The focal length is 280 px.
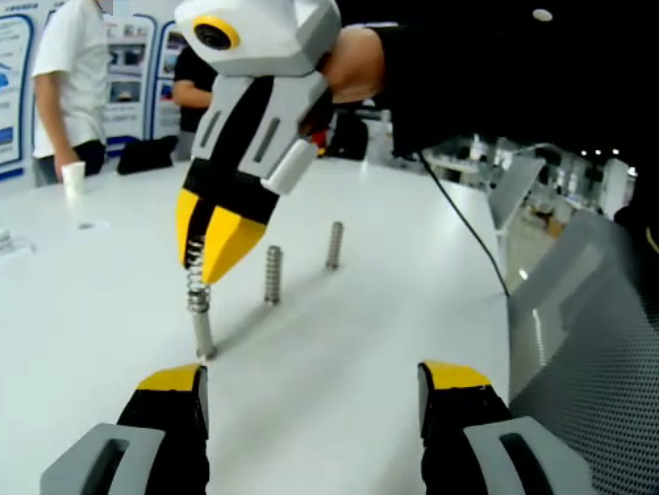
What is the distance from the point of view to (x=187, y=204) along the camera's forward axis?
0.151 meters

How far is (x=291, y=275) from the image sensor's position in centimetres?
32.2

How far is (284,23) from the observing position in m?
0.094

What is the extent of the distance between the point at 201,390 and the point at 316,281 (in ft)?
0.777

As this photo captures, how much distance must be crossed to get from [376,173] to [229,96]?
119.2 centimetres

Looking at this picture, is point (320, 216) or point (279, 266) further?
point (320, 216)

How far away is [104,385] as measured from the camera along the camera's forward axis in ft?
0.430

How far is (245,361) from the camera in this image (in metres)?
0.192

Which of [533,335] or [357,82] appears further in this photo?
[533,335]

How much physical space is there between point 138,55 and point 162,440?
8.068 feet

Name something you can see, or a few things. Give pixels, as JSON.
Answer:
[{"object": "spring", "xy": [196, 282]}]

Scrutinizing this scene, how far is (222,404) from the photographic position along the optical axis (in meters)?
0.152

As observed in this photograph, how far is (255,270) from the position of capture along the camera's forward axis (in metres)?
0.321

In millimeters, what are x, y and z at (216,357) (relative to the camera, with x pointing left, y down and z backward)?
(85, 85, -189)

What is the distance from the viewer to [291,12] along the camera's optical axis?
0.094m

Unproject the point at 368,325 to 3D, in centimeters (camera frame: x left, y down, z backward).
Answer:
(-3.8, 7.4, -25.6)

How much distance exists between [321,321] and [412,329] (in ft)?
0.293

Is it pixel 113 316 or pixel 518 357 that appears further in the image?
pixel 518 357
